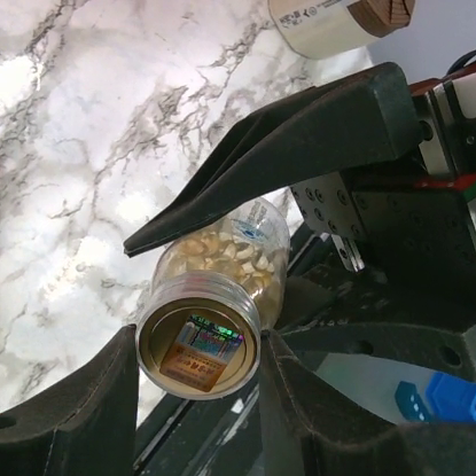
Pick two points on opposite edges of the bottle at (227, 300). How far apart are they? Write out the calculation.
True size ≈ 4.8 cm
Endpoints: (154, 276), (277, 316)
Apparent size = sqrt((277 - 154)^2 + (316 - 276)^2) = 129 px
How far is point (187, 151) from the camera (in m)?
0.438
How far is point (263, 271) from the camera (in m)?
0.160
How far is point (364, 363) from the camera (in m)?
0.650
